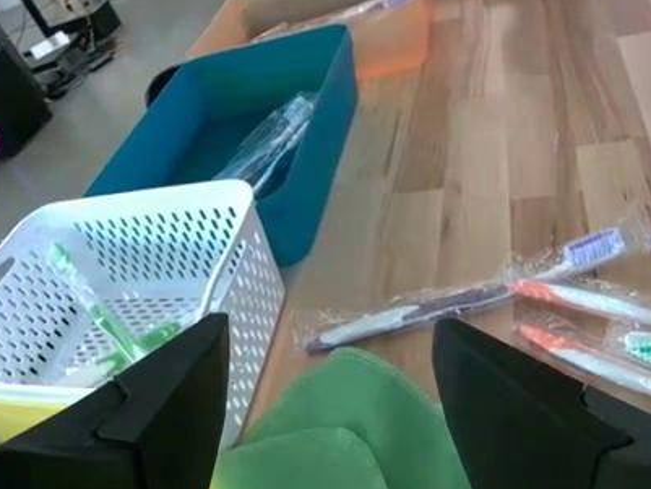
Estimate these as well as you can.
the white basket near (94, 299) left/right of gripper ... left
fingers to the white basket near (94, 299) forward along the approach axis ... 23.1 cm
